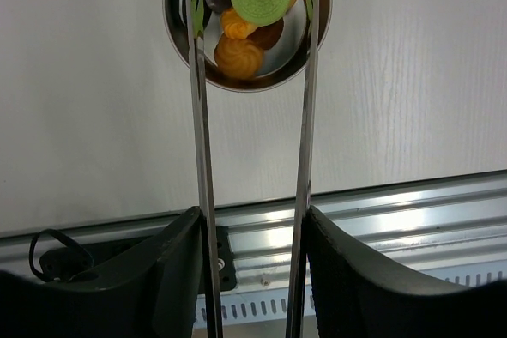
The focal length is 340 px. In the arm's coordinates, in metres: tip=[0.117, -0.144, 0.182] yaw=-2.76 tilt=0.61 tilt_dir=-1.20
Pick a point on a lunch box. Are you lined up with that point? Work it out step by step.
Lunch box: pixel (174, 40)
Spot straight below the gripper: (254, 144)
Error right in the image ≈ -0.056 m
Error up in the image ≈ 0.086 m
Image right, in the arm's axes = (cos(yaw), sin(yaw)) = (cos(-2.76), sin(-2.76)) = (-0.928, -0.372)
Image up, in the arm's axes = (-sin(yaw), cos(yaw)) = (0.372, -0.928)
Move = error right × image right + error up × image up = -0.056 × (-0.928, -0.372) + 0.086 × (0.372, -0.928) = (0.084, -0.059) m
Target = tip + move = (0.117, -0.144) + (0.084, -0.059) = (0.201, -0.203) m
Distance to move = √(0.084² + (-0.059)²) = 0.103 m
Lined up (within 0.02 m)? 0.103 ≥ 0.02, so no
